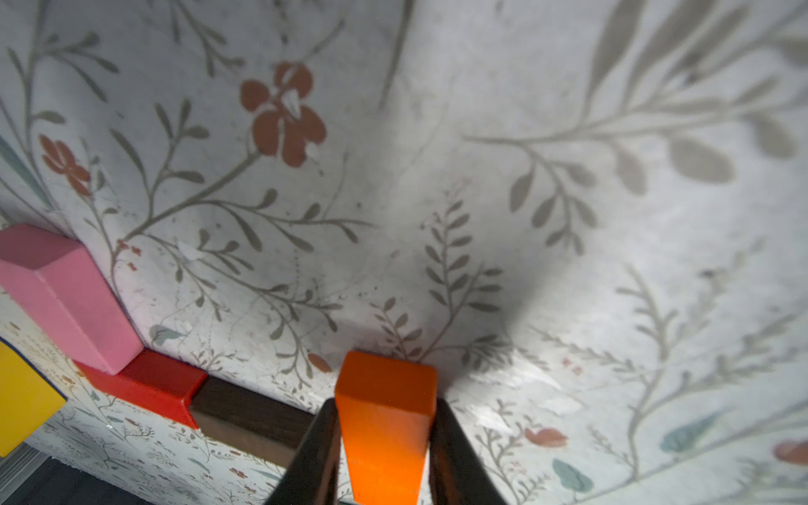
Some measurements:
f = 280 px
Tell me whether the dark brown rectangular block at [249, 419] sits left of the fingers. Yes
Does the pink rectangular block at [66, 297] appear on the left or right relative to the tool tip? Left
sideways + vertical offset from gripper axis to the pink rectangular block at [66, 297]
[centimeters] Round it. 12 centimetres to the left, 3 centimetres up
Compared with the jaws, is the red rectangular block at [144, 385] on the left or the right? Left
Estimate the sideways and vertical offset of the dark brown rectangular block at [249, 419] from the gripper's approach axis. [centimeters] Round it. 6 centimetres to the left, 3 centimetres down
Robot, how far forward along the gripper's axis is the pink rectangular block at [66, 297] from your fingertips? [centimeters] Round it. 2 centimetres
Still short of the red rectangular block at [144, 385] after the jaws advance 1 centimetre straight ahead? Yes
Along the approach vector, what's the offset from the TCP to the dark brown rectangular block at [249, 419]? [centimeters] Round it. 2 centimetres
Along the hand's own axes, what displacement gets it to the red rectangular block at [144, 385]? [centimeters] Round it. 11 centimetres to the left, 2 centimetres down, 3 centimetres forward
